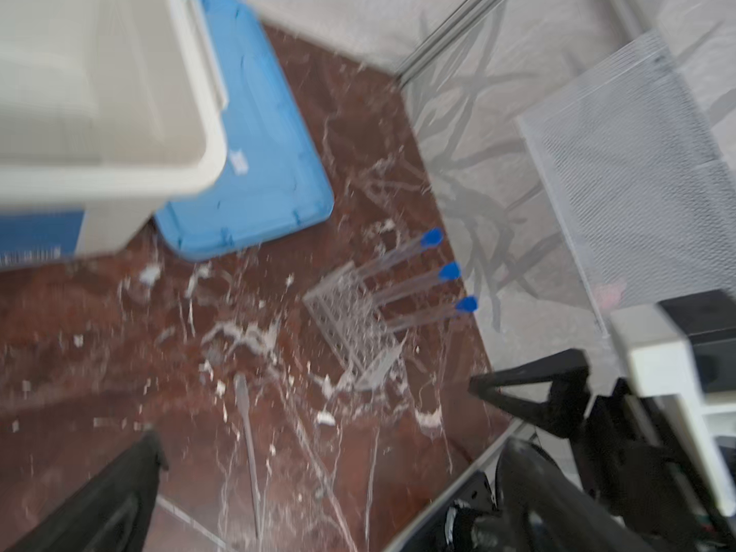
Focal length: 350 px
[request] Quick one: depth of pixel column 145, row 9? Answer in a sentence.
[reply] From the look of it, pixel column 145, row 9 is 22.8cm from the camera.
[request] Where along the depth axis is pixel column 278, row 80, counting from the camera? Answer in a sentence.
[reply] From the look of it, pixel column 278, row 80 is 49.0cm from the camera.
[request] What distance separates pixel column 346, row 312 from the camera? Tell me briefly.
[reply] From the lens, pixel column 346, row 312 is about 47.3cm away.
